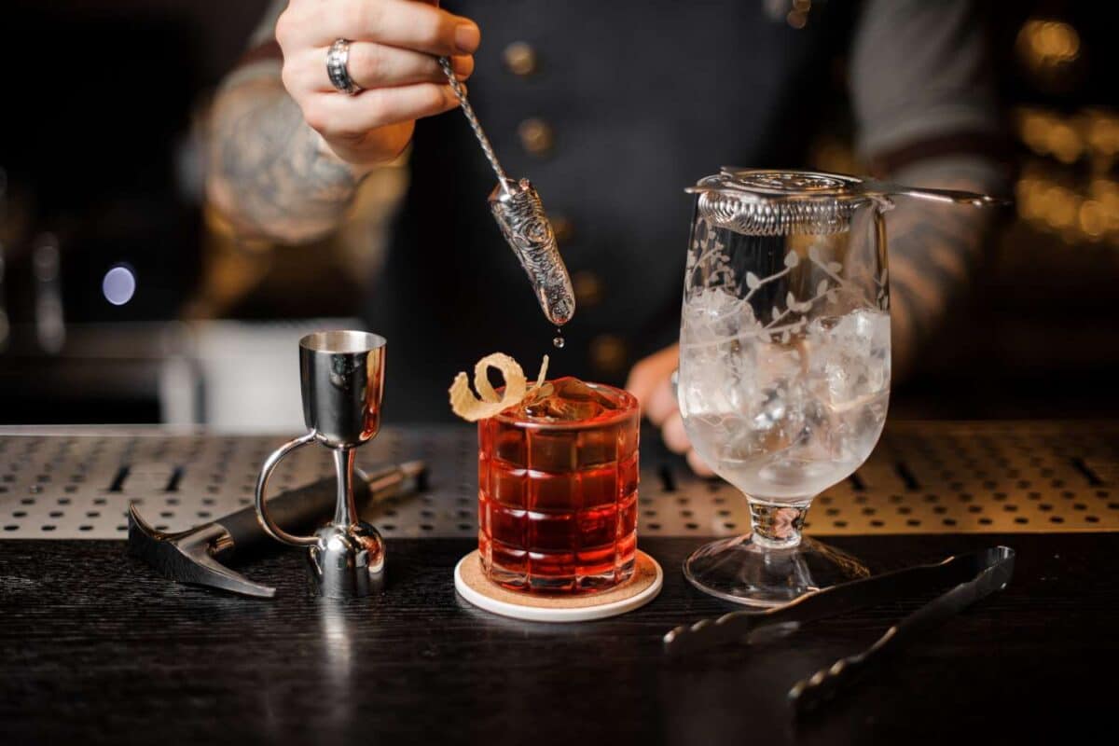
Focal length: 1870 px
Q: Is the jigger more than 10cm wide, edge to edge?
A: No.
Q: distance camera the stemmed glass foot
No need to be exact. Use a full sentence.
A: The z-distance from the camera to the stemmed glass foot is 93cm.
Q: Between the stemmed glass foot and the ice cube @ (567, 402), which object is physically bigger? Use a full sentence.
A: Comparing the real dimensions of the ice cube @ (567, 402) and the stemmed glass foot, the bigger is the stemmed glass foot.
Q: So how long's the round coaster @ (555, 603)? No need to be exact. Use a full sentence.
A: The span of the round coaster @ (555, 603) along its longest direction is 9cm.
